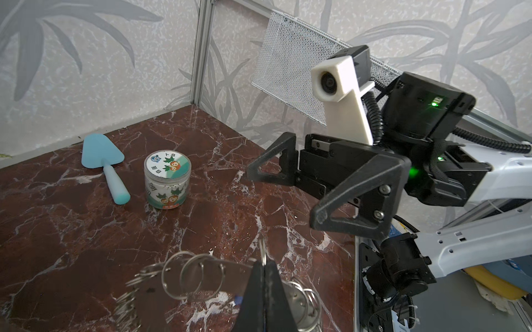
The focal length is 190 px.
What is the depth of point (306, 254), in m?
0.446
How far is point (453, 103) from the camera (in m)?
0.187
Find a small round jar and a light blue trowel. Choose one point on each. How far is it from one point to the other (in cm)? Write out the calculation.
Small round jar: at (167, 178), depth ≈ 34.7 cm
Light blue trowel: at (100, 155), depth ≈ 41.5 cm
Offset across the image ≈ 18.8 cm
Depth offset = 41.5 - 34.7 = 6.8 cm
Distance = sqrt(offset across the image^2 + depth offset^2) = sqrt(18.8^2 + 6.8^2) = 20.0 cm
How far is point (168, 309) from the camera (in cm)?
28.8
